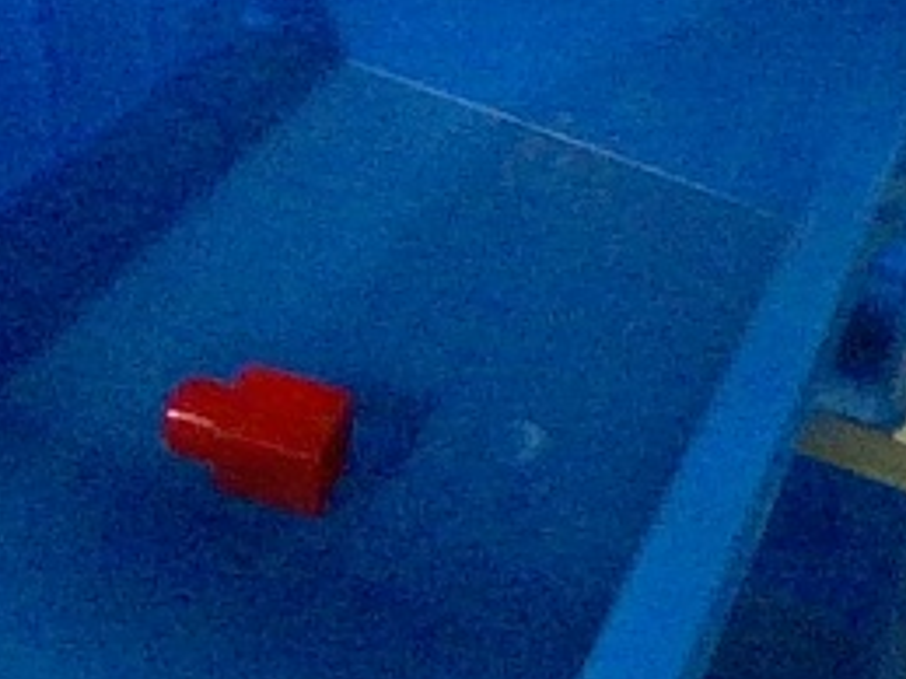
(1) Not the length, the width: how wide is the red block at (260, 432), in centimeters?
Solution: 4.3 centimeters
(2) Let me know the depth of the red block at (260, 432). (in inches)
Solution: 17.7 inches
